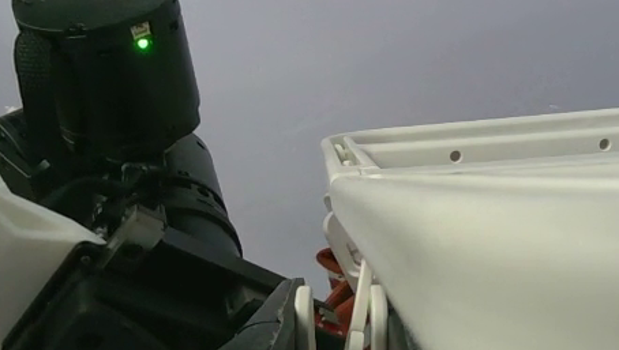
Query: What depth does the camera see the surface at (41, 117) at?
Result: 231 mm
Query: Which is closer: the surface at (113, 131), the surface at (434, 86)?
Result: the surface at (113, 131)
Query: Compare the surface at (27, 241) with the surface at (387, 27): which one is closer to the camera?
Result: the surface at (27, 241)
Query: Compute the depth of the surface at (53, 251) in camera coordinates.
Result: 175 mm
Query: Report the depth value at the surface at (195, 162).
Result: 259 mm
